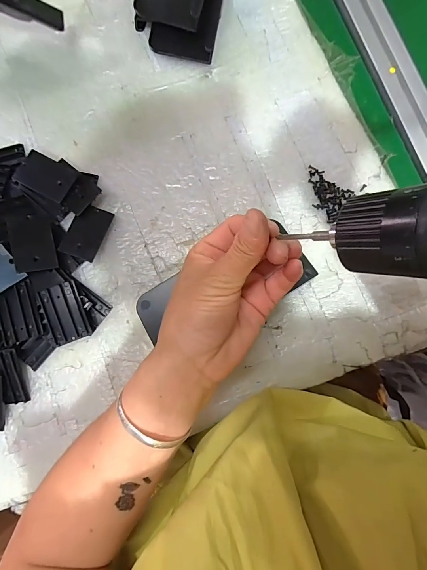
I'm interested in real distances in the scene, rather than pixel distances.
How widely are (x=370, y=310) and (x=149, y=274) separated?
0.221 m

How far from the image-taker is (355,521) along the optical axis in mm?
154

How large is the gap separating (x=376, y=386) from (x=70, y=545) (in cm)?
42.5

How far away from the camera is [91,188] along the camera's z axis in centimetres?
31.1

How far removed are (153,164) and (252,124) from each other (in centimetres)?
11.3

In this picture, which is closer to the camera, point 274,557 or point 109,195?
point 274,557

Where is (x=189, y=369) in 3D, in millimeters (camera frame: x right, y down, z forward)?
(-15, 52, 192)

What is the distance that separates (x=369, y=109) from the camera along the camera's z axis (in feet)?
1.105

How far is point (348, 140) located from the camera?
0.321 metres

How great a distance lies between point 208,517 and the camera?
0.167 m

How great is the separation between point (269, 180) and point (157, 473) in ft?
0.919

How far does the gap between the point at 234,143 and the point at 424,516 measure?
32.5cm

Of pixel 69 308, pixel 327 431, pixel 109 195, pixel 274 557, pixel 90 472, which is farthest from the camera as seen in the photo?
pixel 109 195

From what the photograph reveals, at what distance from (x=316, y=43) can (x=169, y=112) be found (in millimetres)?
179

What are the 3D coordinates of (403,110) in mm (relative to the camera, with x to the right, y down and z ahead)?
(205, -188, 334)

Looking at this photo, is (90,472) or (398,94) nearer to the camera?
(90,472)

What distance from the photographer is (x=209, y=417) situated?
0.292m

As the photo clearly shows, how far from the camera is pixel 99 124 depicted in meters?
0.333

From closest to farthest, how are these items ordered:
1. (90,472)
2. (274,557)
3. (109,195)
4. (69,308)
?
(274,557) < (90,472) < (69,308) < (109,195)

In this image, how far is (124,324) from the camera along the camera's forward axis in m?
0.310

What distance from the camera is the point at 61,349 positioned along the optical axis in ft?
1.008

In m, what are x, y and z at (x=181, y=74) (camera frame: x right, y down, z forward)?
(-0.035, -0.230, 0.338)

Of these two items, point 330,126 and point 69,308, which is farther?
point 330,126
